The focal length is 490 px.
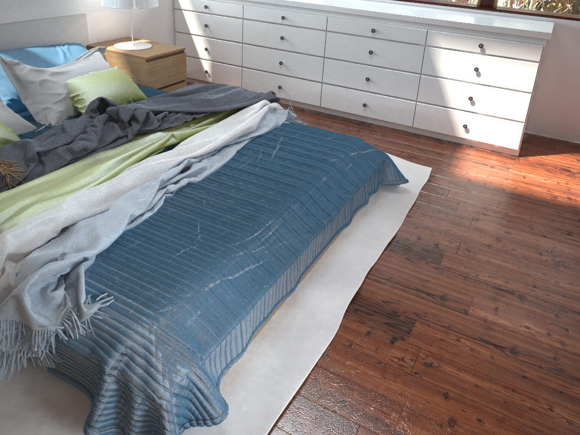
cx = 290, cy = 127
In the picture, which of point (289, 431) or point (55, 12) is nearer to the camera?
point (289, 431)

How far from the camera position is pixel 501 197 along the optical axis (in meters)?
2.91

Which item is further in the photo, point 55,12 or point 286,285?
point 55,12

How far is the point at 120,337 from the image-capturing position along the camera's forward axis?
1428 mm

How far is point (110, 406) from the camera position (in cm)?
137

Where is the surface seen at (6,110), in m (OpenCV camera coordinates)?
(-1.50, -0.09, 2.62)

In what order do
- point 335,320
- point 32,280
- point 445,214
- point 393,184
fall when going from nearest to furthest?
point 32,280, point 335,320, point 445,214, point 393,184

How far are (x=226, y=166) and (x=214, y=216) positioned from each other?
455mm

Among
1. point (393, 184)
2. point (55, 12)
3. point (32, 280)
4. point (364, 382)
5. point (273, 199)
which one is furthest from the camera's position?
point (55, 12)

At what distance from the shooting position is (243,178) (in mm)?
2316

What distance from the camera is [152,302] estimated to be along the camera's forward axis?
1.52 m

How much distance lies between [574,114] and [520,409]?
2778mm

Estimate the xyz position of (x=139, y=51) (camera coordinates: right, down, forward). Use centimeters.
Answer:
(-110, -56, 362)

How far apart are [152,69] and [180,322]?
2380 millimetres

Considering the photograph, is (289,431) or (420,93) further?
(420,93)

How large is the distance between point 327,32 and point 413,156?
119cm

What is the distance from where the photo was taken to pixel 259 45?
4.20 metres

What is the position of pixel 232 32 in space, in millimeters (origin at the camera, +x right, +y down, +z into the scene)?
(-500, -828, 4295)

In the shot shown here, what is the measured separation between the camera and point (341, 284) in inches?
81.4

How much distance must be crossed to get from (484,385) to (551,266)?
0.89 meters

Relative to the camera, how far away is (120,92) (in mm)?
3030

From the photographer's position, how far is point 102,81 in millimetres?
2986

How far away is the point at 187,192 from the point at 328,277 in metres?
0.71
